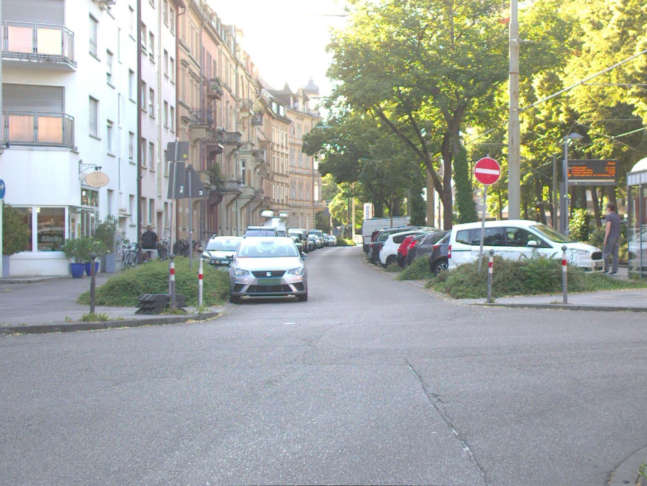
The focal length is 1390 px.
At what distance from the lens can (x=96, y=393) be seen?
1228cm

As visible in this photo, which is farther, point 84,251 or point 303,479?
point 84,251

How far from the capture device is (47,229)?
149 ft

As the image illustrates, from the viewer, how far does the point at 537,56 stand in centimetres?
5034

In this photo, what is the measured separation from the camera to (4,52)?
4209 cm

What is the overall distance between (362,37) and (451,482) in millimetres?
45242

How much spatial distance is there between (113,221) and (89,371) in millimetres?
38697

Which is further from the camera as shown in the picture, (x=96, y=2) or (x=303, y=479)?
(x=96, y=2)

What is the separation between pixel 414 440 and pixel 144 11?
2171 inches

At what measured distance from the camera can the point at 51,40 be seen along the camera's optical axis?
47.0 metres

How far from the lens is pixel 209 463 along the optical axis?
857 centimetres

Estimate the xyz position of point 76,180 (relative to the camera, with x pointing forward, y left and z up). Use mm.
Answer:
(45877, 8173, 2050)

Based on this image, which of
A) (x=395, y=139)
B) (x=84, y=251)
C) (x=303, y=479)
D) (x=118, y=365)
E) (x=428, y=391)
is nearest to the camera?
(x=303, y=479)

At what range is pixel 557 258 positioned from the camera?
28.6 meters

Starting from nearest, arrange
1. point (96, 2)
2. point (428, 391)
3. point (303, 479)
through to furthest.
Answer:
1. point (303, 479)
2. point (428, 391)
3. point (96, 2)

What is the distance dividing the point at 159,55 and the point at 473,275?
39752 mm

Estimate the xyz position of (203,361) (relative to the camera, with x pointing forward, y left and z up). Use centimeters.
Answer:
(1511, 131, -128)

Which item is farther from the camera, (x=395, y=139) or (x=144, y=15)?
(x=395, y=139)

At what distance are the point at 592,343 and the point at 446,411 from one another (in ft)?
18.9

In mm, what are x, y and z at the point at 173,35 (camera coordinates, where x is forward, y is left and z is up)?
(73546, 7950, 10913)

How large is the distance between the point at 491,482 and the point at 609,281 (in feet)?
79.0

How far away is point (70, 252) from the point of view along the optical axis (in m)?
45.9

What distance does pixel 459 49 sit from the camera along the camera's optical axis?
50.3m
